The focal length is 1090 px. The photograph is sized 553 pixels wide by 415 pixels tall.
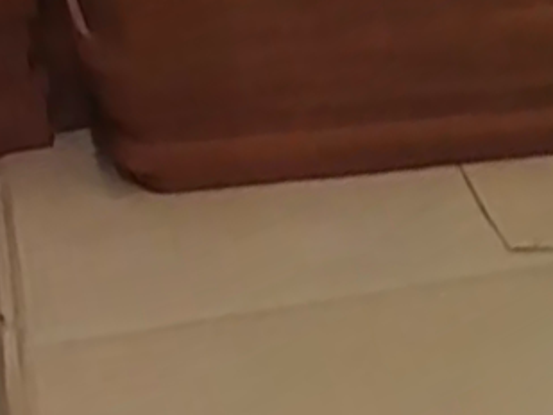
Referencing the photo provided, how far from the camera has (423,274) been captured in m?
0.48

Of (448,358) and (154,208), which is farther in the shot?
(154,208)

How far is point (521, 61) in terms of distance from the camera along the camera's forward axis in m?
0.49

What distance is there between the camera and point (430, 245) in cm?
49.1

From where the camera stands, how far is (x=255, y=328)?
449 millimetres

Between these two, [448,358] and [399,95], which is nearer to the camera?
[448,358]

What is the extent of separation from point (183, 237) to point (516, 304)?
0.478 feet

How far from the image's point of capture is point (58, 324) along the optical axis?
44.2cm

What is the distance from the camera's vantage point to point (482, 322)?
46.0 cm

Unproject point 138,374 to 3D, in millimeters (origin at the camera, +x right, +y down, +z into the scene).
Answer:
(-54, 65, 429)

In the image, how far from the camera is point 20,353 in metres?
0.43

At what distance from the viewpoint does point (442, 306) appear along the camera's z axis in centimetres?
46.5

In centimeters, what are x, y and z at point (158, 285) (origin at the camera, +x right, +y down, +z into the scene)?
(-4.9, 3.2, 45.9)

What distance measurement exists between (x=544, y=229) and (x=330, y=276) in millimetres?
107

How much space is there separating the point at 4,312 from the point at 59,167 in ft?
0.27

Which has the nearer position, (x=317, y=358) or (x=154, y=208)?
(x=317, y=358)

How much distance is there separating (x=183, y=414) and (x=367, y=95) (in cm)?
15.9

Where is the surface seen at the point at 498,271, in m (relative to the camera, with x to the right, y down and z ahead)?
(0.097, 0.028, 0.485)

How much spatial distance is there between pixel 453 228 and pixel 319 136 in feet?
0.24

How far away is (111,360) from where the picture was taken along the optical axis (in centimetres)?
43.3

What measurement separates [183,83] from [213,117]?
27mm
